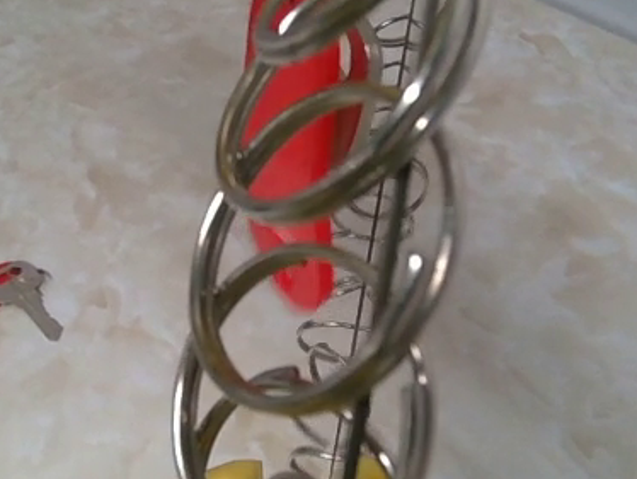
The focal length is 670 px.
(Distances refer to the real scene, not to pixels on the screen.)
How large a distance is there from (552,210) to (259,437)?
8.47 inches

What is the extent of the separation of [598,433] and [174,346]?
190mm

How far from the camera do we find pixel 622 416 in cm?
29.6

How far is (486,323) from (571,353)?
0.134ft

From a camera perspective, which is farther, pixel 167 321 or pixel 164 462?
pixel 167 321

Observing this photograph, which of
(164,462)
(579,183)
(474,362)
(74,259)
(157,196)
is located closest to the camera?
(164,462)

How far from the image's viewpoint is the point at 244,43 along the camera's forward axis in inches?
19.59

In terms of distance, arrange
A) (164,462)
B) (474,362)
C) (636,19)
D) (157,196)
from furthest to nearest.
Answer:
(636,19), (157,196), (474,362), (164,462)

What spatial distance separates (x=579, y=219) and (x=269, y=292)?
18.3cm

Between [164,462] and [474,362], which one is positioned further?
[474,362]

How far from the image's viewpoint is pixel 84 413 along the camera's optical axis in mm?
281

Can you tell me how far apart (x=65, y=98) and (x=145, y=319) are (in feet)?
0.650

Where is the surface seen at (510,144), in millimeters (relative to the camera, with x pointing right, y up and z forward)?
(121, 60, 428)

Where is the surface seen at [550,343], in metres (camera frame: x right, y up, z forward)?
(0.110, -0.049, 0.322)

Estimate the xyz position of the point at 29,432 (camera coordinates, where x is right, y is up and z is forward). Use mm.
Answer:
(-120, -80, 273)

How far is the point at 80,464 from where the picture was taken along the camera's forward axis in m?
0.265

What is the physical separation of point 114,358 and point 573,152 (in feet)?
0.986

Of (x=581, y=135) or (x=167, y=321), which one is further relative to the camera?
(x=581, y=135)

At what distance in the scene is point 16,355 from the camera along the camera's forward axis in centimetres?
29.8

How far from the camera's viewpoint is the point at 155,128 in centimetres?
41.9

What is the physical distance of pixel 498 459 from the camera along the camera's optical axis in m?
0.279

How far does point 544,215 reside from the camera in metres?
0.383

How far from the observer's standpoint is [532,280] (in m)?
0.349
